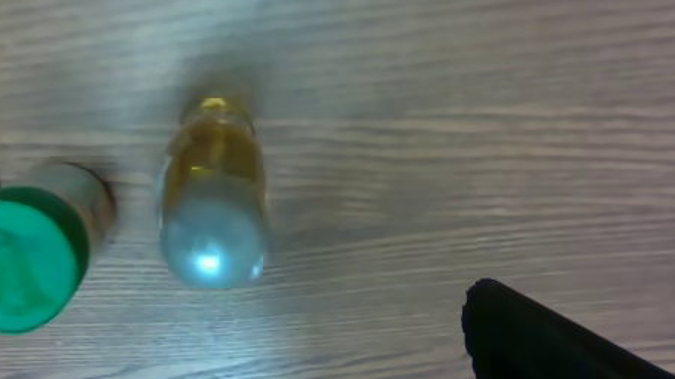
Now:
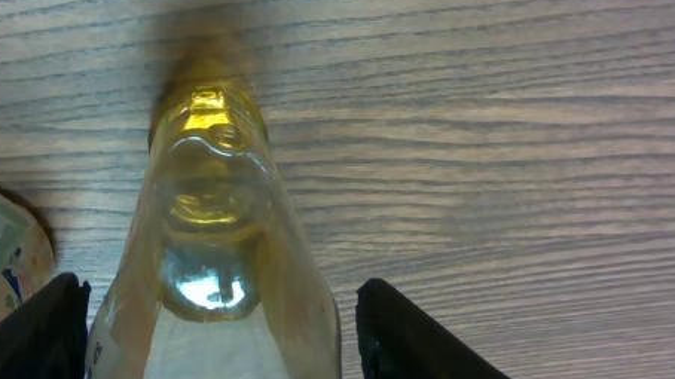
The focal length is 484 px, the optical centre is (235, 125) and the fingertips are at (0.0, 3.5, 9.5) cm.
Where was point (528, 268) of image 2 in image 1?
[445, 240]
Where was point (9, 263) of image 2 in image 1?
[92, 204]
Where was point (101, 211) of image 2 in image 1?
[146, 186]
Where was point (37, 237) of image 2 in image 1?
[105, 199]
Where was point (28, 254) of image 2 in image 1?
[101, 206]
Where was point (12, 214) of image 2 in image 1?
[91, 181]
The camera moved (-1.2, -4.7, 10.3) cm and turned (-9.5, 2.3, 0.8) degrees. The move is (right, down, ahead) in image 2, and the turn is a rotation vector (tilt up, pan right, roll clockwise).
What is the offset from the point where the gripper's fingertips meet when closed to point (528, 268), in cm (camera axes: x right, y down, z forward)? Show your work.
In image 1: (445, 240)
Lens distortion: small
Corrected for the turn = (445, 240) rotated by (9.5, -2.3, -0.8) degrees = (419, 154)
Disparity in y = 154 - 268 = -114 px
Pixels from centre = 154 - 125 = 29 px
Depth = (focal length × move down - pixels from centre × move ahead) / disparity = (484 × (-4.7) - 29 × 10.3) / (-114) = (-2274.8 - 298.7) / (-114) = -2573.5 / (-114) = 22.6 cm
Right of the camera ≈ 13.9 cm
Down from the camera ≈ 6.7 cm
Offset = (right, down, depth) - fingertips = (13.9, 6.7, 22.6) - (0.0, 3.5, 9.5) = (13.9, 3.2, 13.1) cm
Between the fingers? no
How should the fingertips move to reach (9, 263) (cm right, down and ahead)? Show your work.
In image 1: (92, 204)
Lens distortion: small
Corrected for the turn = (92, 204) rotated by (9.5, -2.3, -0.8) degrees = (73, 126)
Disparity in y = 126 - 263 = -137 px
Pixels from centre = 126 - 125 = 1 px
Depth = (focal length × move down - pixels from centre × move ahead) / disparity = (484 × (-4.7) - 1 × 10.3) / (-137) = (-2274.8 - 10.3) / (-137) = -2285.1 / (-137) = 16.7 cm
Right of the camera = (x - centre x) × depth / focal length = (9 - 235) × 16.7 / 484 = -7.8 cm
Down from the camera = (y - centre y) × depth / focal length = (263 - 125) × 16.7 / 484 = 4.8 cm
Offset = (right, down, depth) - fingertips = (-7.8, 4.8, 16.7) - (0.0, 3.5, 9.5) = (-7.8, 1.3, 7.2) cm
Between the fingers? no
